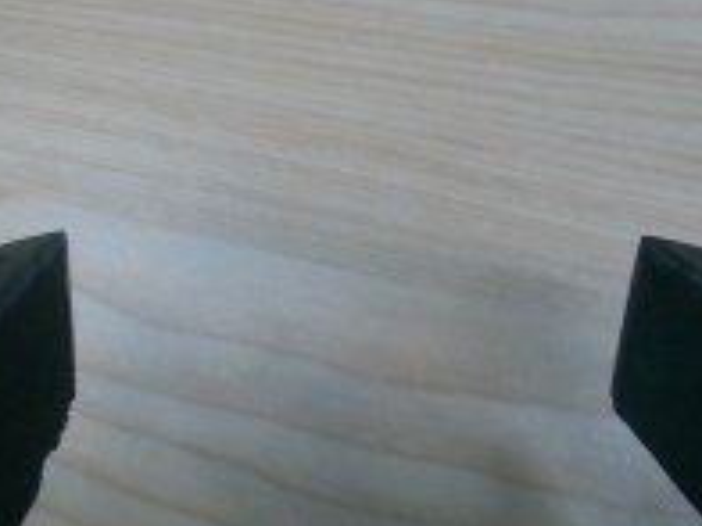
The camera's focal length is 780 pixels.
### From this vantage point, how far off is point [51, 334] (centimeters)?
Approx. 9.0 centimeters

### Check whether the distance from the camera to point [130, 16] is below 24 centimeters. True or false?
True

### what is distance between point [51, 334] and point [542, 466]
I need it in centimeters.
Approx. 7.8 centimeters

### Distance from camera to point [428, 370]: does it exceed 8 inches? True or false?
False

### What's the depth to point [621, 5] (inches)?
Approx. 6.9 inches

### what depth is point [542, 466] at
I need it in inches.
Approx. 4.9 inches

